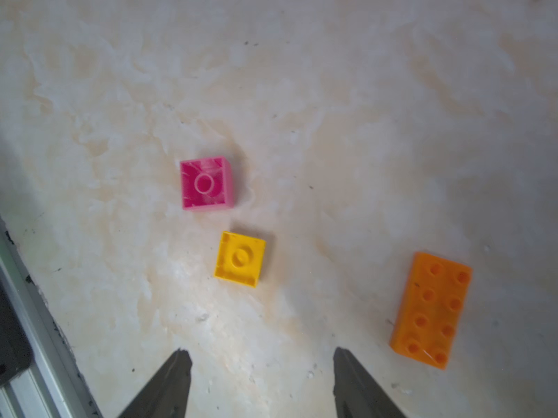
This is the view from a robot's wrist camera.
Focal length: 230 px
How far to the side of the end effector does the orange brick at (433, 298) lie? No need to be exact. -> right: 0.11 m
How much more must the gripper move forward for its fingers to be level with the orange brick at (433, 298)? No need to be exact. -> 0.05 m
